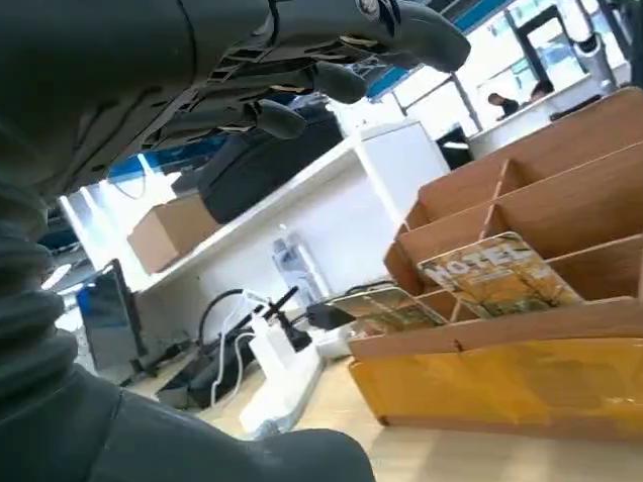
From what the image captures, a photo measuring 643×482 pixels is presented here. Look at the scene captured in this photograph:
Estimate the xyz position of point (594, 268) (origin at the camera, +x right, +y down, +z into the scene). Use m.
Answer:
(0.132, 0.013, 0.197)

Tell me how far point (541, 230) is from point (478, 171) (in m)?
0.087

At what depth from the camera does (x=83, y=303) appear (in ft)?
4.805

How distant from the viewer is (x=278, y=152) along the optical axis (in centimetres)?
72.9

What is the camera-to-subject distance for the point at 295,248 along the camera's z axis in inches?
40.52

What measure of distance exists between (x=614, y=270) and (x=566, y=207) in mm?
79

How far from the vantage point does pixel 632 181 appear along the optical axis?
0.230m

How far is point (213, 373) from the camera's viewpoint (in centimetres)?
63.9

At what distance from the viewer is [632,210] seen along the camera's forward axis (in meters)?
0.236

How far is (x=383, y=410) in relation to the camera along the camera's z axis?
0.314 m

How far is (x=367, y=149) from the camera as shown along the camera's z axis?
631 millimetres

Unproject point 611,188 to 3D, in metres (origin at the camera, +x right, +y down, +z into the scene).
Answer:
(0.169, -0.031, 0.239)

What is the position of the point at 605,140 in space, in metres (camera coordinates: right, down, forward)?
(0.187, -0.066, 0.271)

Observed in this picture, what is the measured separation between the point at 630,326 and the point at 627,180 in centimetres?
10.7

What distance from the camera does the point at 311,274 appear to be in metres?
1.029
